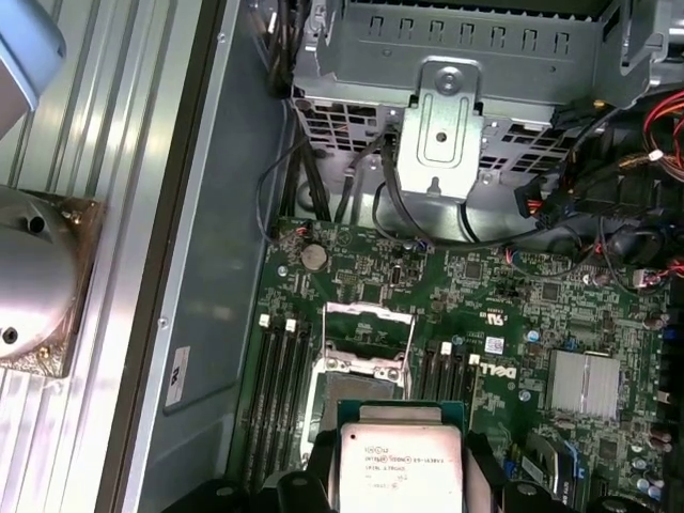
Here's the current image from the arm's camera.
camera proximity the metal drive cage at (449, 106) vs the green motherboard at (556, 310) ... metal drive cage
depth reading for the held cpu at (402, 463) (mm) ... 138
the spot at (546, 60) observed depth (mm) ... 252
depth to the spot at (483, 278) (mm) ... 322
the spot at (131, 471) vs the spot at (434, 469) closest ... spot at (434, 469)
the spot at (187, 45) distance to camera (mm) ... 398
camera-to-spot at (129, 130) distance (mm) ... 390
